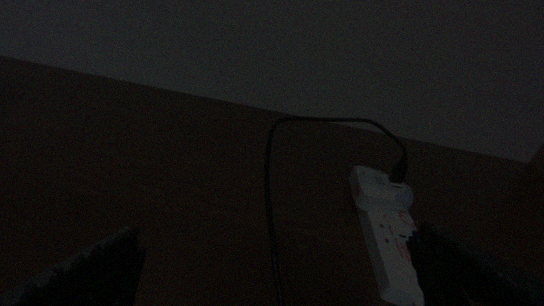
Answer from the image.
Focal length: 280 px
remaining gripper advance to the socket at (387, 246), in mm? 157 mm
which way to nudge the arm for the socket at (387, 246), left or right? Right
